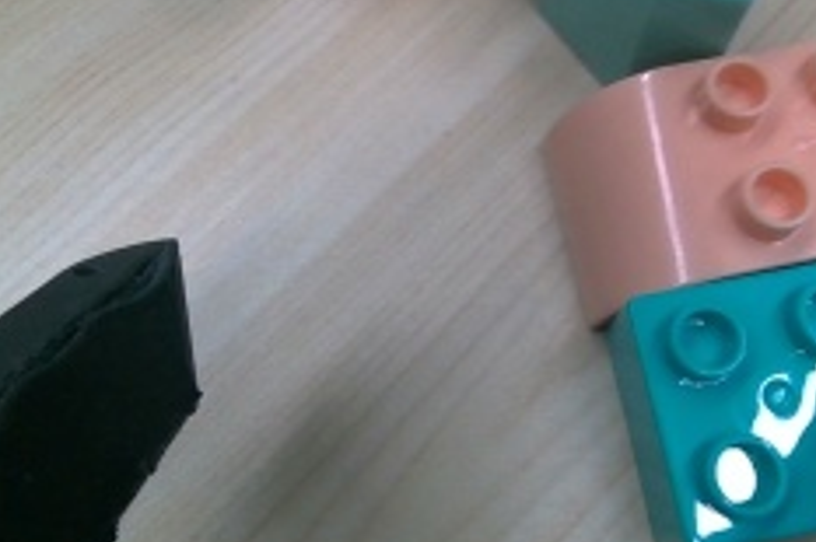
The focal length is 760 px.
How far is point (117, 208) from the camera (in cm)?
12.5
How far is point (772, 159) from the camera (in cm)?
10.5
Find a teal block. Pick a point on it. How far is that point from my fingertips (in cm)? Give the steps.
Where the fingertips would meet: at (548, 282), depth: about 11.4 cm
Teal block: at (779, 449), depth: about 9.2 cm
Forward = object depth - fingertip depth = 9.2 - 11.4 = -2.2 cm
Right of the fingertips: about 2.6 cm
Down from the fingertips: about 1.9 cm
Distance = sqrt(forward^2 + right^2 + down^2) = sqrt((-2.2)^2 + 2.6^2 + 1.9^2) = 3.9 cm
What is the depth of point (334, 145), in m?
0.13
